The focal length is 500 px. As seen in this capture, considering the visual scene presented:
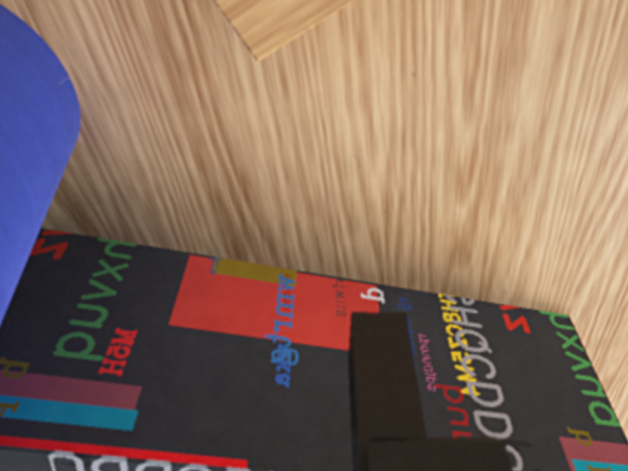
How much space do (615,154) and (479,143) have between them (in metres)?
0.05

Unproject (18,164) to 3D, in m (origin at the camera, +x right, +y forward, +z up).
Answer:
(-0.066, 0.114, 0.016)

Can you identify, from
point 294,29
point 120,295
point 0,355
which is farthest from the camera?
point 120,295

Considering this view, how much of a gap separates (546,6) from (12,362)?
0.18 metres

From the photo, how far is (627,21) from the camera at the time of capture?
0.13 meters

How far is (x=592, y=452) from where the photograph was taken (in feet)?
0.54

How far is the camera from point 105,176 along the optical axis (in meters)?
0.17

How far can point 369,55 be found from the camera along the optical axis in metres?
0.14

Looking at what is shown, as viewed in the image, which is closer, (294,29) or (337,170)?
(294,29)

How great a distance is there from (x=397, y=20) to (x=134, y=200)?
4.23 inches

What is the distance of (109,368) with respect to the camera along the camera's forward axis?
151 millimetres

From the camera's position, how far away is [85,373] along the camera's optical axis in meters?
0.15

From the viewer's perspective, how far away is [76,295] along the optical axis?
0.552 ft

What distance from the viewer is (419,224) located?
0.600 ft

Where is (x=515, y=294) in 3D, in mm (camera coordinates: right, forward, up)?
(86, 207, -25)

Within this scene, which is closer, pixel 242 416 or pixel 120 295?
pixel 242 416

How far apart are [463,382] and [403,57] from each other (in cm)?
11.2

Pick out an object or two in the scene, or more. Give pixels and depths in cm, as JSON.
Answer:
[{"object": "box", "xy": [257, 395], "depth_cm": 15.5}]
